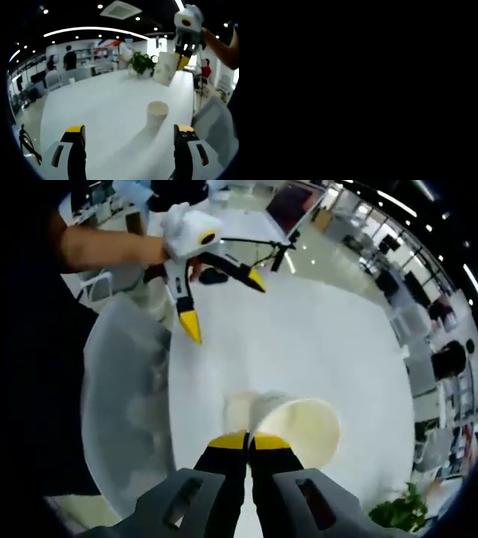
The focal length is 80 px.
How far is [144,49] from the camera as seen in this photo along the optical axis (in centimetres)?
573.9

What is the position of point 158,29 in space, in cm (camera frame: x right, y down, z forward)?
(184.6, -374.0, 338.9)

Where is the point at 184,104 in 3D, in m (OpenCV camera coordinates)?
(0.356, 0.080, 0.404)

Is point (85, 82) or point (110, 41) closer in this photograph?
point (85, 82)

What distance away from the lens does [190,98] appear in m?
0.466

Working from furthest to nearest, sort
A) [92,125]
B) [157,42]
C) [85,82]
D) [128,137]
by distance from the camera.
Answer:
[157,42] > [85,82] > [92,125] > [128,137]

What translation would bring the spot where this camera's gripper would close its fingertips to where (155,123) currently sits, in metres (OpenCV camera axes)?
(0.091, 0.046, 0.100)

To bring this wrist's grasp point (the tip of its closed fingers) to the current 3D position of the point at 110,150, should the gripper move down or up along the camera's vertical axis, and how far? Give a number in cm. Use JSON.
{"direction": "down", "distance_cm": 13.9}

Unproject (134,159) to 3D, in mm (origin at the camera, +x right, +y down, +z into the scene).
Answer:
(22, 201, 174)

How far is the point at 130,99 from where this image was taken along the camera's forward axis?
490mm

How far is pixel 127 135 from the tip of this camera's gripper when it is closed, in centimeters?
17.6

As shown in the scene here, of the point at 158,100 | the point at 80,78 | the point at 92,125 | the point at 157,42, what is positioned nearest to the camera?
the point at 92,125

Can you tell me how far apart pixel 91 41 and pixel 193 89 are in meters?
5.734

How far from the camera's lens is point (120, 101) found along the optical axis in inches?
18.58

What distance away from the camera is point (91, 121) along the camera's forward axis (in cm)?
32.3

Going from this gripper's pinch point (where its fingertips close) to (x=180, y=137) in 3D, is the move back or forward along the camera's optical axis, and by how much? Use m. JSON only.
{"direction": "back", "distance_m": 0.058}

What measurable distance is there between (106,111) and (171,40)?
19.964 feet

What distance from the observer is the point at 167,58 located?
0.169 metres

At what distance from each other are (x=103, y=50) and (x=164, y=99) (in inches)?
223.66

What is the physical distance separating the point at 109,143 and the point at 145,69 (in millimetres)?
774

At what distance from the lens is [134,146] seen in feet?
0.718

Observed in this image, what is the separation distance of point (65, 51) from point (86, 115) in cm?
509.4

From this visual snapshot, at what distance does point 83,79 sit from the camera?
1172 mm

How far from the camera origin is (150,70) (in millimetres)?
873

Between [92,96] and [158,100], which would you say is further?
[92,96]

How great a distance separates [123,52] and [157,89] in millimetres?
1213

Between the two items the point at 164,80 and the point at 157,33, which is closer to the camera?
the point at 164,80
